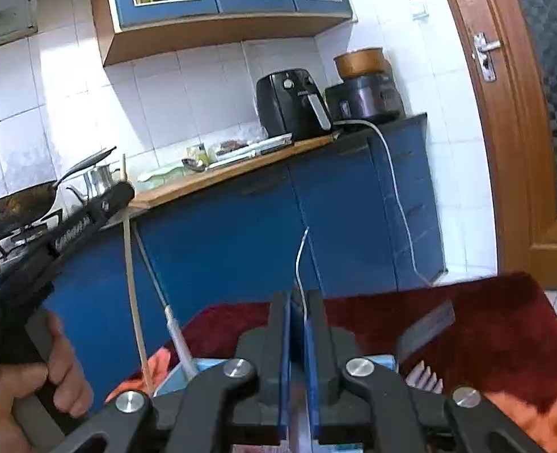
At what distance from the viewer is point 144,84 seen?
119.8 centimetres

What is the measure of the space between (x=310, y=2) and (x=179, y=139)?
0.80 m

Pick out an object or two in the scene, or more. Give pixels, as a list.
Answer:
- thin metal utensil (303, 385)

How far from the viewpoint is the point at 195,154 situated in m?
1.27

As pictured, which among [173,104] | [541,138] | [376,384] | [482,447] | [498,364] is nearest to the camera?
[482,447]

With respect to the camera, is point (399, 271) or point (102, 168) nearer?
point (102, 168)

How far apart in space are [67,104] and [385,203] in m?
1.24

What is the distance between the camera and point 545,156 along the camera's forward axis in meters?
0.96

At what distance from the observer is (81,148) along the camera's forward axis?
108.7cm

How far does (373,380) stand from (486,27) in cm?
132.2

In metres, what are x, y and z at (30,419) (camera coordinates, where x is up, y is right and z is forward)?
(-0.107, -0.137, 0.133)

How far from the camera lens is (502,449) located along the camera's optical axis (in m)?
0.05

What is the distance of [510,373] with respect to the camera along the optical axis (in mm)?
268

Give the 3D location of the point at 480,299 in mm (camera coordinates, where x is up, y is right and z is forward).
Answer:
(-100, 267, 401)

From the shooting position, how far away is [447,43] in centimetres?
113.7

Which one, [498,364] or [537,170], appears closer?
[498,364]

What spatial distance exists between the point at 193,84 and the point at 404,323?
4.084 feet

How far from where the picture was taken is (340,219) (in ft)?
3.70
